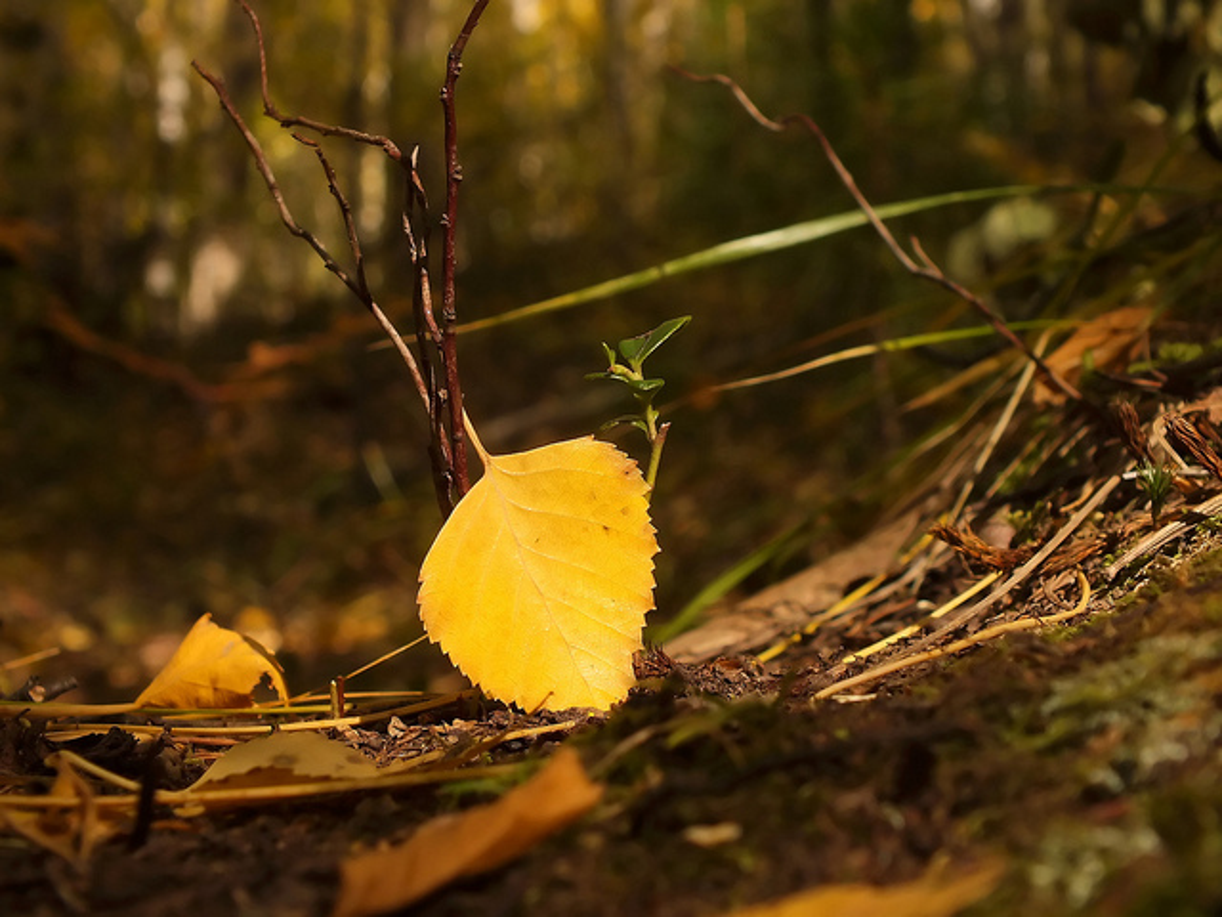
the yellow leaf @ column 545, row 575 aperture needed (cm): 4.1
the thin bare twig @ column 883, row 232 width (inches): 0.1
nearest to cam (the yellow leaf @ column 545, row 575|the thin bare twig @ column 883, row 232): yellow leaf
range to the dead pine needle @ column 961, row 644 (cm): 18.0
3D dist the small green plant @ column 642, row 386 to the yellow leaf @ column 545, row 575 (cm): 3.3
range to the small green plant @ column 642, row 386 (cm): 17.9
